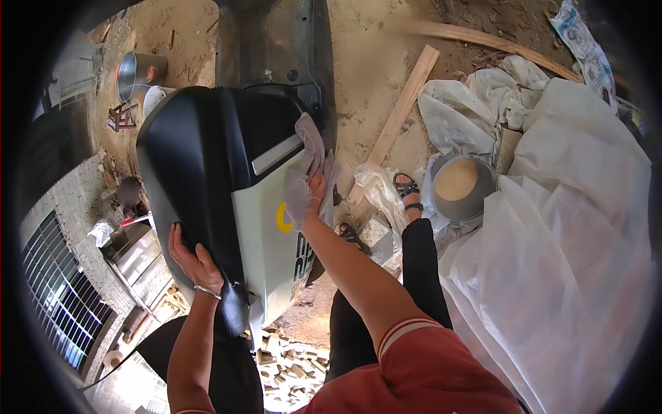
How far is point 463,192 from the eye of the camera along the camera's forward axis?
2.816 feet

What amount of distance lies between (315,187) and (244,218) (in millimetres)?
175

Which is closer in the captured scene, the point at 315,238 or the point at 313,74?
the point at 315,238

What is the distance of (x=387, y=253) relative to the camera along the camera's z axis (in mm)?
1053

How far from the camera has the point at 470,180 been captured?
2.797 ft

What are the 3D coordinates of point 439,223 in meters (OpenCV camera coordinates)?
(0.477, 0.056, 0.966)

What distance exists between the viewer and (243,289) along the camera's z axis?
41.6 centimetres

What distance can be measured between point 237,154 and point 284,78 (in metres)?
0.29

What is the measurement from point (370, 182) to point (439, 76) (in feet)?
1.80

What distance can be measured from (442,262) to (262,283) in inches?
32.84

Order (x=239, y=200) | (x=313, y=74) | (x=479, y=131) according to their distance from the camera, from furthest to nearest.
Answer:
(x=479, y=131) > (x=313, y=74) > (x=239, y=200)

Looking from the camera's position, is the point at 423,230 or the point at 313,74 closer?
the point at 313,74

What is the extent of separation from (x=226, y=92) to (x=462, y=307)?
1029mm

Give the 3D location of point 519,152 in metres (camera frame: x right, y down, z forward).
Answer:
(0.666, -0.227, 0.564)

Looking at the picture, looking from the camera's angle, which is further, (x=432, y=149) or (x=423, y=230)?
(x=432, y=149)

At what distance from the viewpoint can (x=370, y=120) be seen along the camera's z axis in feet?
2.69

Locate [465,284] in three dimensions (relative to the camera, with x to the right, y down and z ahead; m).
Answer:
(0.425, 0.249, 0.617)

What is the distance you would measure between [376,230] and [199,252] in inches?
33.08

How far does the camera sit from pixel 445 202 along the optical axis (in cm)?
88.0

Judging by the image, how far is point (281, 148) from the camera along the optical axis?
42.6cm

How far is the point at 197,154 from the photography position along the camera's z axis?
30.3cm

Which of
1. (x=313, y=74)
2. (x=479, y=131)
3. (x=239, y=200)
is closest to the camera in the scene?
(x=239, y=200)

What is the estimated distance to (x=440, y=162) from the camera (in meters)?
0.85
